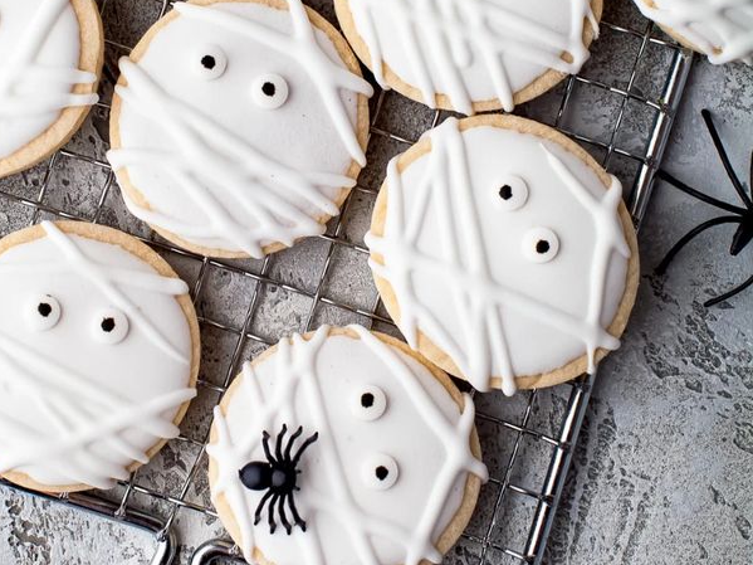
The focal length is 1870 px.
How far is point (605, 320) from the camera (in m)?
0.473
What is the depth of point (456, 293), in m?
0.470
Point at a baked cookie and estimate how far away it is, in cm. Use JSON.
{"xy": [505, 254], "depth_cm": 47.1}
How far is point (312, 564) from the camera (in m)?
0.471
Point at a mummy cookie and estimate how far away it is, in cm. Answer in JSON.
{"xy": [345, 461], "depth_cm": 47.1}
